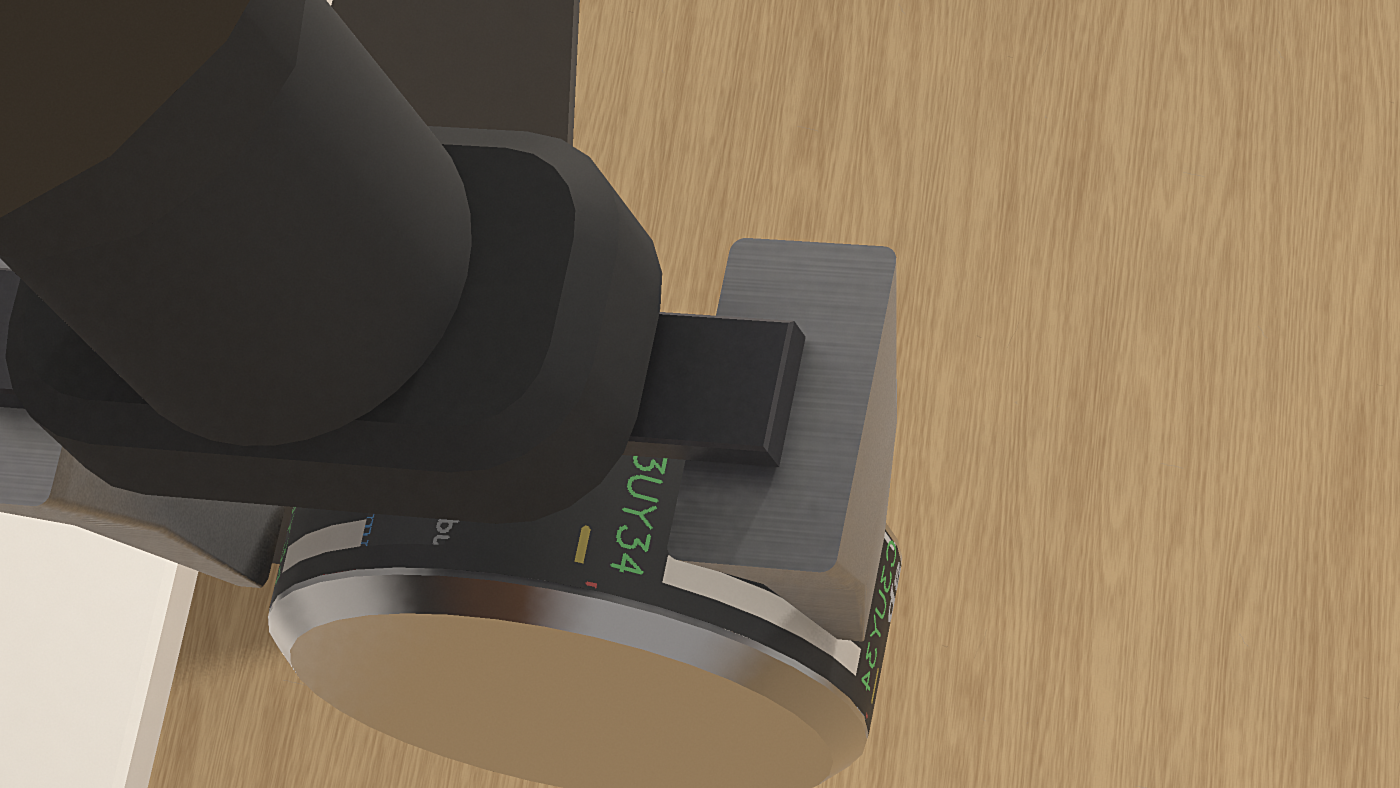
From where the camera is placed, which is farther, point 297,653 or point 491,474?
point 297,653

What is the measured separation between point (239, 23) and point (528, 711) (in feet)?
0.648

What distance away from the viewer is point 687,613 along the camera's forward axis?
0.702 meters

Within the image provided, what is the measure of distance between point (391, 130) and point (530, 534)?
10.2 cm

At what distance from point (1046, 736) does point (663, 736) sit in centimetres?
125.3

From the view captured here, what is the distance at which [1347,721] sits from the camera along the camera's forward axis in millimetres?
1994

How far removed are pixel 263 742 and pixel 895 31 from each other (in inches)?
17.97

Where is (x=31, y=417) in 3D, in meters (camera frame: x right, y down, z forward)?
(-0.082, 0.003, 0.655)

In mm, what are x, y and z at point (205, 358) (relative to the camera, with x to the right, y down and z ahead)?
(-57, -4, 611)

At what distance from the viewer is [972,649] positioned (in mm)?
2008

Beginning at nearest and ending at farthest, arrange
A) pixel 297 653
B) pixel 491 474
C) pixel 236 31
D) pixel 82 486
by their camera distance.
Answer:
pixel 236 31 → pixel 491 474 → pixel 82 486 → pixel 297 653

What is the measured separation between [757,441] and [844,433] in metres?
0.011

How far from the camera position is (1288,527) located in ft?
6.745

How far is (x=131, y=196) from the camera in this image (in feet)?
1.861

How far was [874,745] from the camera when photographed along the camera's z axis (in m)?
1.975

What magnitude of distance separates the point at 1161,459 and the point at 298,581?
1.374 metres

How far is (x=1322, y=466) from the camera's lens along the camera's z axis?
2078mm

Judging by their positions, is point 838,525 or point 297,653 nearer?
point 838,525

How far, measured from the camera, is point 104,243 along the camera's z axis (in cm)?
58.3

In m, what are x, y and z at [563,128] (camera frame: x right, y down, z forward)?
(-0.047, -0.091, 1.825)

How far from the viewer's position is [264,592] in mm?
2008

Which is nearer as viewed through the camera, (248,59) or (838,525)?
(248,59)

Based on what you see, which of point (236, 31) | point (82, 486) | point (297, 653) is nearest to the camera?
point (236, 31)
